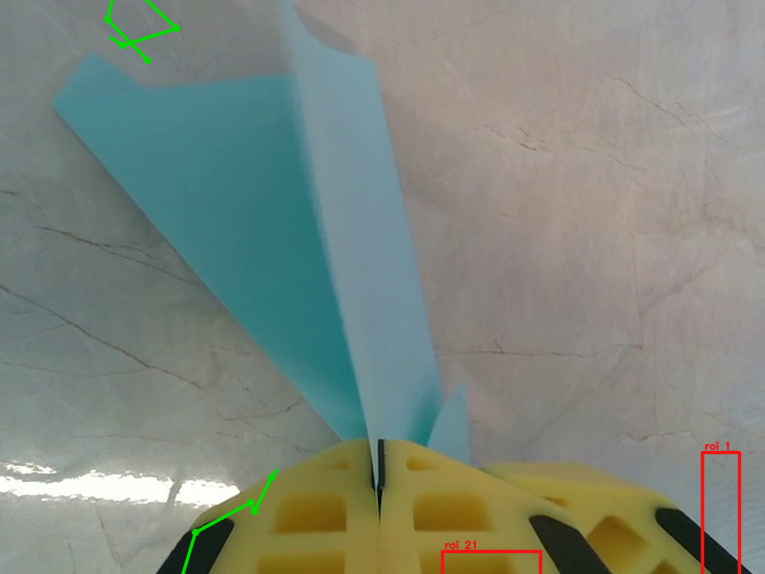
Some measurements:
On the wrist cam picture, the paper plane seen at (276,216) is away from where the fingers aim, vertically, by 0.032 m up.
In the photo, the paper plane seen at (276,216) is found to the left of the gripper.
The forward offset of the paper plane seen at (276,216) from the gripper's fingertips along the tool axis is 0.063 m.
